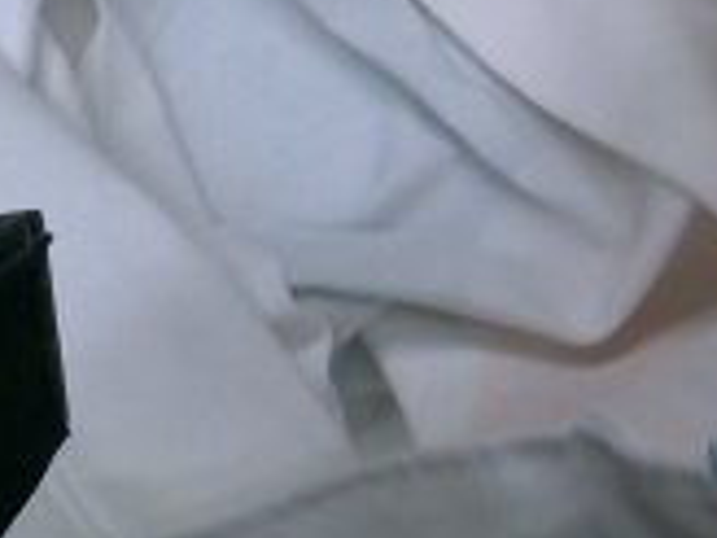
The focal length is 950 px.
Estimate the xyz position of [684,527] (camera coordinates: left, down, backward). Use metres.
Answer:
(-0.040, 0.031, -0.113)

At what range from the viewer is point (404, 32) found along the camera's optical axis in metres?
0.25

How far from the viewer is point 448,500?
0.408ft

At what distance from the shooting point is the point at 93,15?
0.26 m

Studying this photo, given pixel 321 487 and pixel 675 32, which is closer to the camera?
pixel 321 487

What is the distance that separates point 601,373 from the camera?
0.20 metres

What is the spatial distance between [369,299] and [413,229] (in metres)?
0.04

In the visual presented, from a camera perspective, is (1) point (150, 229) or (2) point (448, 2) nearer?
(1) point (150, 229)

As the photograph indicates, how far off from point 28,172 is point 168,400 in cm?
5.8

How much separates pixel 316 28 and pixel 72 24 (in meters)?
0.06

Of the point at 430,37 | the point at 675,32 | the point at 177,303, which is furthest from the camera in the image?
the point at 430,37

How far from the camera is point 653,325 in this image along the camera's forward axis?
20.9 centimetres

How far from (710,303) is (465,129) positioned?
0.247 ft

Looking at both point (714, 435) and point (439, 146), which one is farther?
point (439, 146)

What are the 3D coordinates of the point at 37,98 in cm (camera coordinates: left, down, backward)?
(6.9, -3.7, -21.2)

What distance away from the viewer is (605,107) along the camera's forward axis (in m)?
0.22

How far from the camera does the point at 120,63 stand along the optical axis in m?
0.26

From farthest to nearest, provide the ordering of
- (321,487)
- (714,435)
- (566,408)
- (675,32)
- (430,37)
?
(430,37), (675,32), (566,408), (714,435), (321,487)

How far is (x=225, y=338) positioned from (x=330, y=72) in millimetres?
103

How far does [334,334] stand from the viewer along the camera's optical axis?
199 millimetres

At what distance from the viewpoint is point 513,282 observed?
0.676 ft

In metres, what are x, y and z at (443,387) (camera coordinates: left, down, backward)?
(-0.018, 0.025, -0.201)
